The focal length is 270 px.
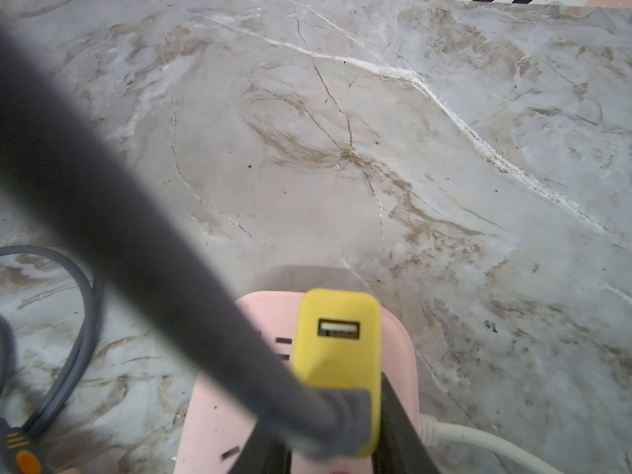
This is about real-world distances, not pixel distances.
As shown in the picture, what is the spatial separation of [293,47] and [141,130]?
0.151 m

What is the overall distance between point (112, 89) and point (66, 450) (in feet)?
0.818

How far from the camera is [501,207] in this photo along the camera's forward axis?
0.173 meters

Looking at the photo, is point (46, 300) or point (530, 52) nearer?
point (46, 300)

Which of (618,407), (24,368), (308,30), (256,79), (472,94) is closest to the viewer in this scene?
(618,407)

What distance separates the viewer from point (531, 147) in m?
0.190

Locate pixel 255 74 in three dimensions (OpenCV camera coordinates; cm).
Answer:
(-5.4, -13.6, 24.2)

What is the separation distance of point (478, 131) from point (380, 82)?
9.0 cm

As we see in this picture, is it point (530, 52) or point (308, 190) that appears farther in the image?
point (530, 52)

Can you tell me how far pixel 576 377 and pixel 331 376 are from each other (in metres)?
0.152

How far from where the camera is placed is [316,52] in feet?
0.816

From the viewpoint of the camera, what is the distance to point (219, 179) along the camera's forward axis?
7.81 inches

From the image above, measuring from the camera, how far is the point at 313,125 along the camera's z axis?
0.700 ft

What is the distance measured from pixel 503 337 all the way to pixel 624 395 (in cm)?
6.1

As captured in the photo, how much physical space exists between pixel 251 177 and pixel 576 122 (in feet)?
0.840

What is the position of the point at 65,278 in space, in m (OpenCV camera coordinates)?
(-0.156, 0.024, 0.177)

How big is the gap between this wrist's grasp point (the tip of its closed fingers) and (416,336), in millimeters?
72

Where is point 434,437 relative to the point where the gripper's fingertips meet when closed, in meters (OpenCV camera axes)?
(0.051, 0.041, 0.031)

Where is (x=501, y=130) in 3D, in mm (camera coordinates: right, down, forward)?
(146, -77, 199)

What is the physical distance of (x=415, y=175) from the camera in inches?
7.41

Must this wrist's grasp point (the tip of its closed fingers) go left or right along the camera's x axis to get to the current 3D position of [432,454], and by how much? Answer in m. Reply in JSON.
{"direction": "right", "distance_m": 0.050}

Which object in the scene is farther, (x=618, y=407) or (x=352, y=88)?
(x=352, y=88)

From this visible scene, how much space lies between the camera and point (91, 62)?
261 mm

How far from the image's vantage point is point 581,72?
217 millimetres

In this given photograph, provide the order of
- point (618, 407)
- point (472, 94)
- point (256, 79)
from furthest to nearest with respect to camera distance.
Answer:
1. point (256, 79)
2. point (472, 94)
3. point (618, 407)

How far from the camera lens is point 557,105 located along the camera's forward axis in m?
0.205

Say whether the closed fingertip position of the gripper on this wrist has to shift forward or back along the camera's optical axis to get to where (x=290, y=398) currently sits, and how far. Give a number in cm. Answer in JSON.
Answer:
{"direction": "back", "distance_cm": 2.7}
